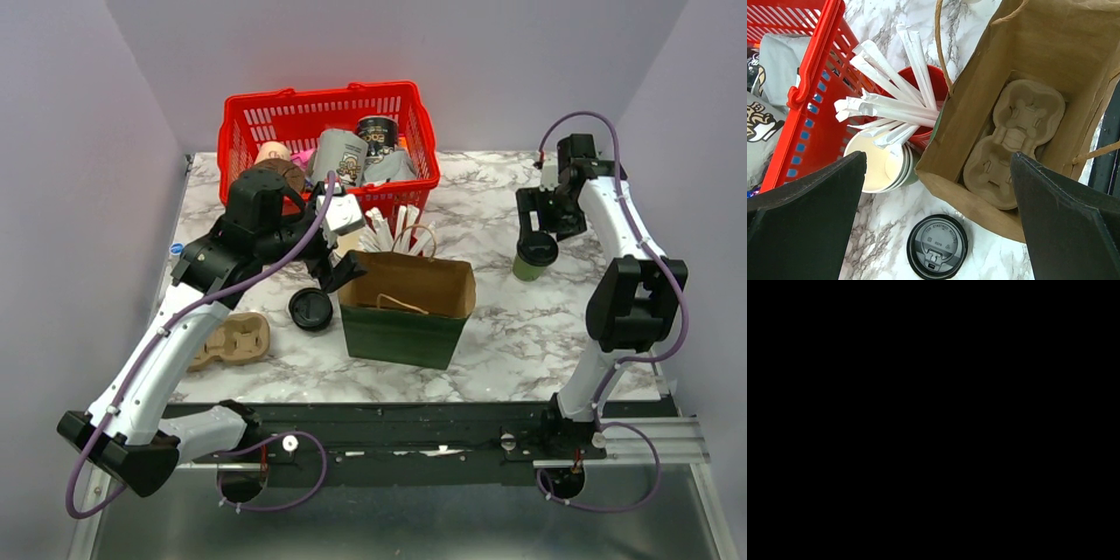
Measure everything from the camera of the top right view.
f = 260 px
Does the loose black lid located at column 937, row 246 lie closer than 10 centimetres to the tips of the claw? no
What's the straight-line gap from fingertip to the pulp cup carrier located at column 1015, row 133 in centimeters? 29.3 centimetres
